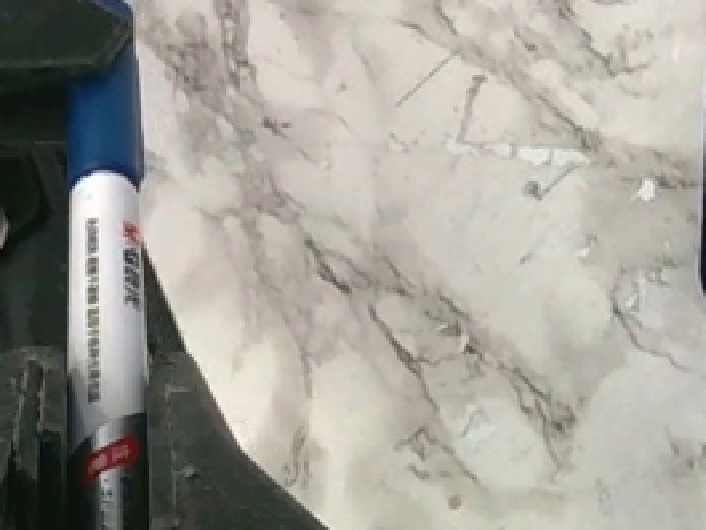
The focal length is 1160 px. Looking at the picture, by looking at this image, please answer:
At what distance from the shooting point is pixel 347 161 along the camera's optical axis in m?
0.453

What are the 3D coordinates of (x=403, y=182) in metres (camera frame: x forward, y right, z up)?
(0.437, 0.017, 0.031)

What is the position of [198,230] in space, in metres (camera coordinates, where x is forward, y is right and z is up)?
(0.478, -0.065, 0.014)

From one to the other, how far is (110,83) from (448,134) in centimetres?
27.0

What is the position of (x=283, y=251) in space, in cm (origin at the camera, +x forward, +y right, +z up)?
(45.4, -2.8, 0.5)

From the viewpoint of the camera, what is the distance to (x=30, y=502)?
0.286ft

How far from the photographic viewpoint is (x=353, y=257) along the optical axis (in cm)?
43.8

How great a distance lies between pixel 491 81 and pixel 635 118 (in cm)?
5.6

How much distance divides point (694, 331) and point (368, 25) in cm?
17.7

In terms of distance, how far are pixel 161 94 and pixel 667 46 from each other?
0.713 ft

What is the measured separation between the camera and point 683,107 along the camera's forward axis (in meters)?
0.396

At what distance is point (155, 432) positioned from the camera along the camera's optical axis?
0.105 meters

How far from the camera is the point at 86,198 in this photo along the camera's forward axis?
160 millimetres

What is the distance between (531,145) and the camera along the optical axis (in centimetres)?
41.8

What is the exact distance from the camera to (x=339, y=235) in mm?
444

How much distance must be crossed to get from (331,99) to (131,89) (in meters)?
0.292

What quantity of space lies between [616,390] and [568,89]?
10.7cm

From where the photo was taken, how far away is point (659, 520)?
361 mm
